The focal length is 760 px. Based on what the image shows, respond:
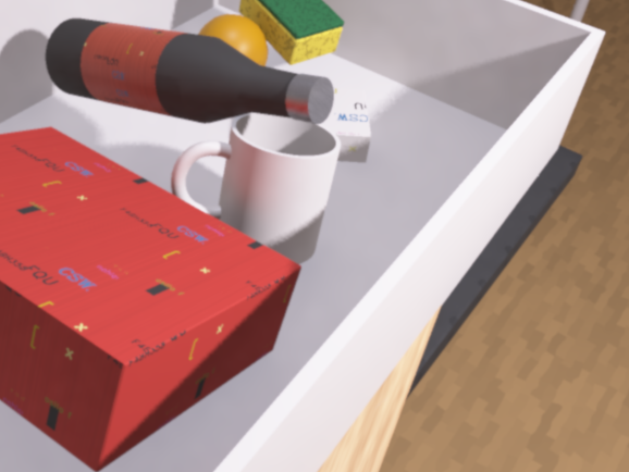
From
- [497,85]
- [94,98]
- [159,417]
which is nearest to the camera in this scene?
[159,417]

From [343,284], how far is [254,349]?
10.8 centimetres

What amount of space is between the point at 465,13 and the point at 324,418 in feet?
1.380

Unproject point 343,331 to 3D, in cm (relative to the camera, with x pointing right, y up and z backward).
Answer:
(1.4, -4.6, -36.5)

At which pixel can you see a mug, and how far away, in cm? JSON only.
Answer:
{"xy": [270, 181], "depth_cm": 49.4}

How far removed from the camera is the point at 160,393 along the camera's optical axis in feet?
1.233

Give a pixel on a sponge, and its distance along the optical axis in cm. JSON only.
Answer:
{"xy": [291, 16], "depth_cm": 67.3}

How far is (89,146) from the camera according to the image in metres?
0.629

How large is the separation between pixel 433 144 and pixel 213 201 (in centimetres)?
21.2

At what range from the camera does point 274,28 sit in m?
0.681

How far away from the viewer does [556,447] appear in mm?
1280

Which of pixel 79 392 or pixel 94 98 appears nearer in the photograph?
pixel 79 392

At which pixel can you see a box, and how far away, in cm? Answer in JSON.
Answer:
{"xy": [106, 296], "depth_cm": 37.3}

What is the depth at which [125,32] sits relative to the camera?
1.775ft

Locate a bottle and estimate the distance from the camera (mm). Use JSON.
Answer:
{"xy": [177, 74], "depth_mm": 503}

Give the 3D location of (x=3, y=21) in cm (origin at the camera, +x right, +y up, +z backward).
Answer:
(-24.4, 16.9, -59.3)

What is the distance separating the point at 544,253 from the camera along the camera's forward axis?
162.3cm

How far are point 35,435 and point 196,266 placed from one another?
0.447 ft

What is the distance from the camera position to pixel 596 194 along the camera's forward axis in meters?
1.792

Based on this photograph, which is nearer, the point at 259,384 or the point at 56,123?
the point at 259,384

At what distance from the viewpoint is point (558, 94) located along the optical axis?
1.838ft
